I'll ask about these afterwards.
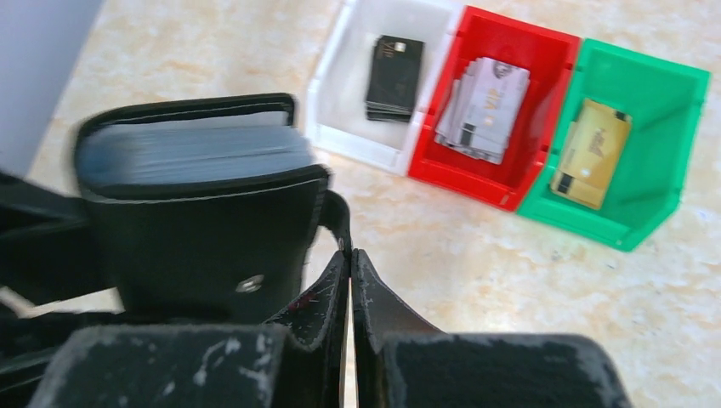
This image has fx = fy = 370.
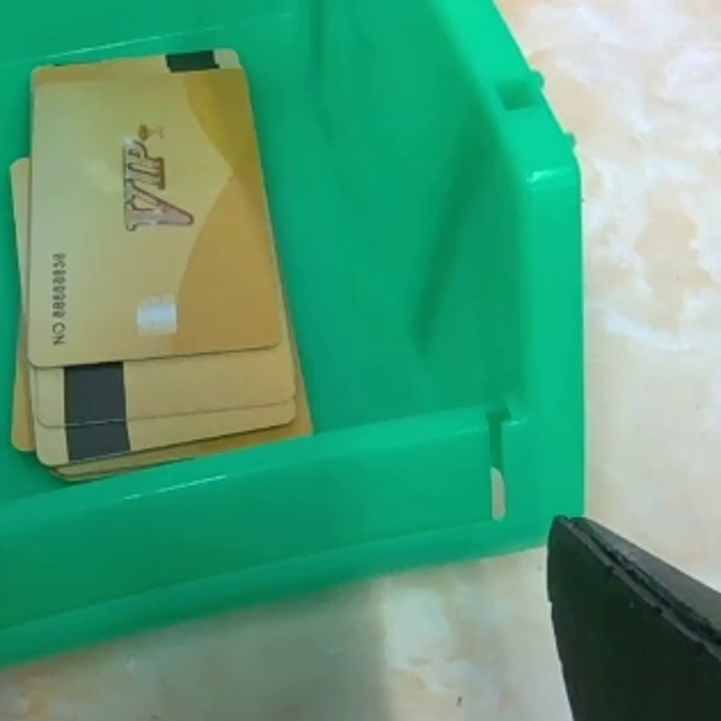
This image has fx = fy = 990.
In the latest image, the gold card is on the left.
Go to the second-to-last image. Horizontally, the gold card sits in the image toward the right.
